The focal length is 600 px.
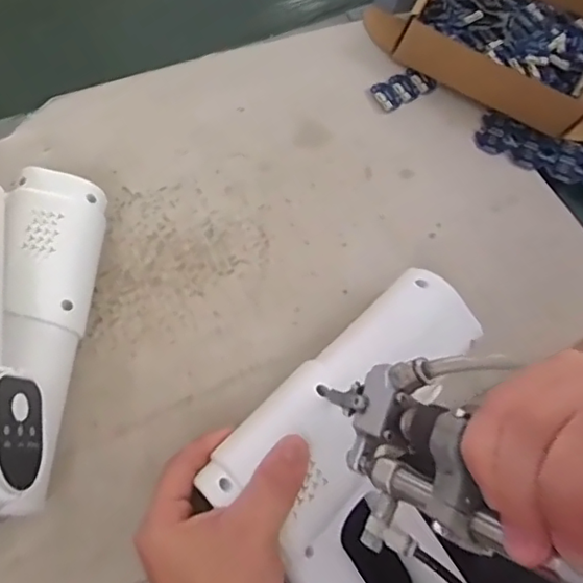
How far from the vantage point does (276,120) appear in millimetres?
503

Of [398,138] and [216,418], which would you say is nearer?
[216,418]

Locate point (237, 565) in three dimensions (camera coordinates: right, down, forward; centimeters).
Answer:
(-2.9, 13.1, 32.0)

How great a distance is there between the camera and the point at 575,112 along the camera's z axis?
1.647 feet

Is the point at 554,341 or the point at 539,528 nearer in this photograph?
the point at 539,528

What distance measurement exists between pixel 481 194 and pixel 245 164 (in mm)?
196

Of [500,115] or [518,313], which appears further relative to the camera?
[500,115]

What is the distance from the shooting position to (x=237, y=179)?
1.588 feet

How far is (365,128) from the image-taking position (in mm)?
515

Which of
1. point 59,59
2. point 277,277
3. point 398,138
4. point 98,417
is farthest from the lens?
point 59,59

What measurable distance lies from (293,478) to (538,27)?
0.445m

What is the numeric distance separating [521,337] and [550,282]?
5.3 cm

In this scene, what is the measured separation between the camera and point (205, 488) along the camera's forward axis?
0.356 meters

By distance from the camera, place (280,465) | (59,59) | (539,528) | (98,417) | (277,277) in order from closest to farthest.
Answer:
(539,528), (280,465), (98,417), (277,277), (59,59)

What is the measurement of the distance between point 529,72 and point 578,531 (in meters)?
0.419

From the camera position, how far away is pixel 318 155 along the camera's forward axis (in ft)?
1.659

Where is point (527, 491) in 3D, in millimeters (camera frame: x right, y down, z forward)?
(75, 62, 223)

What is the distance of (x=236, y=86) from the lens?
49.7 cm

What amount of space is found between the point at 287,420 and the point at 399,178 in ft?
0.782

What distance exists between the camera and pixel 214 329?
442 mm

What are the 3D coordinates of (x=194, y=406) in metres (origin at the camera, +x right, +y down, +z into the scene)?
(-0.068, 0.076, 0.423)

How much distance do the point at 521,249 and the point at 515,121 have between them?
0.121 meters

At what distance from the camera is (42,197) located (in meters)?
0.378
